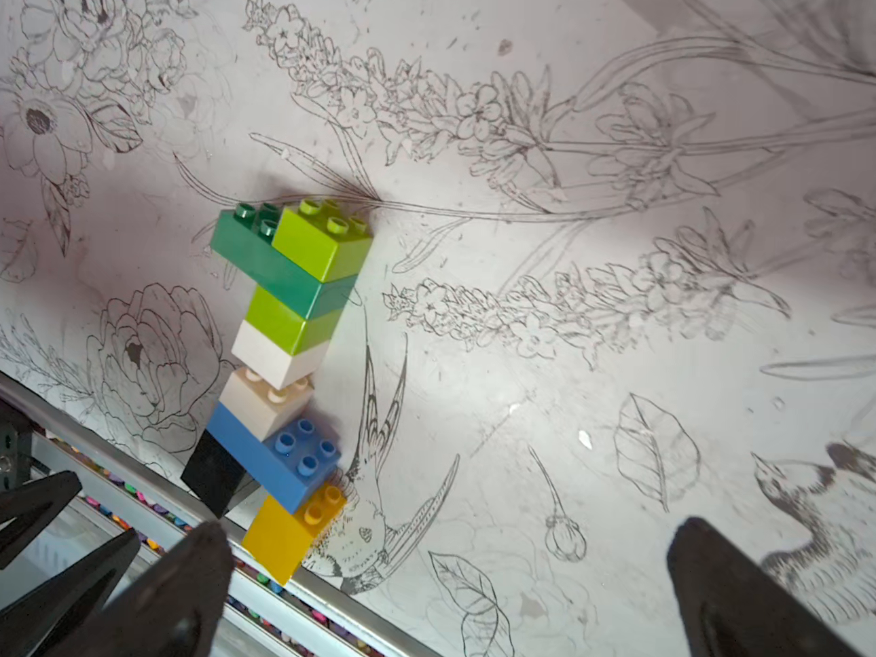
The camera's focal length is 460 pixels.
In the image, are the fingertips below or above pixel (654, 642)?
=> In the image, the fingertips are above pixel (654, 642).
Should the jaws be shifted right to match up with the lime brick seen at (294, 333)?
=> no
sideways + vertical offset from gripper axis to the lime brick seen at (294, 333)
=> Aligning the claw with the lime brick seen at (294, 333) in the gripper's frame takes 2.9 inches to the left and 1.0 inches down.
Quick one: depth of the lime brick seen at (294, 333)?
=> The lime brick seen at (294, 333) sits about 8.4 inches away.
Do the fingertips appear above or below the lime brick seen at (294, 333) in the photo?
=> The fingertips appear below the lime brick seen at (294, 333) in the photo.
